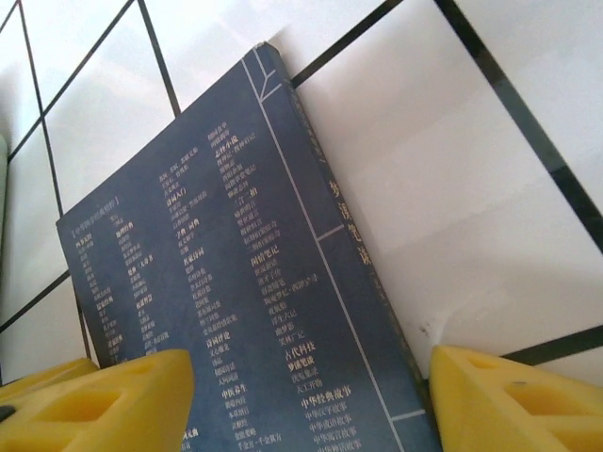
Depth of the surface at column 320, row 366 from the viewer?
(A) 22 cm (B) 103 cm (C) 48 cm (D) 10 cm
(D)
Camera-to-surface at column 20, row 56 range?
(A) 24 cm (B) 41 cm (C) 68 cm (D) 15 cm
(A)
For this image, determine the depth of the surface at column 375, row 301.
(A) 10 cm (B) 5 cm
(A)
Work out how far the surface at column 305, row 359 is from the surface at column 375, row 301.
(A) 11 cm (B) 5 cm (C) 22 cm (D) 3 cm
(D)
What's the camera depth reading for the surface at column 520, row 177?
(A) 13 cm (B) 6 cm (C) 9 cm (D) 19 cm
(C)
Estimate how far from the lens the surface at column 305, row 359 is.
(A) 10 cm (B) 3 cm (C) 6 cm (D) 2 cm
(A)
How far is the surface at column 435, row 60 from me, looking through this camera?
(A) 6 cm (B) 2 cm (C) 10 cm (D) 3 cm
(C)
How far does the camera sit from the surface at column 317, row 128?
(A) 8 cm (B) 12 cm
(B)
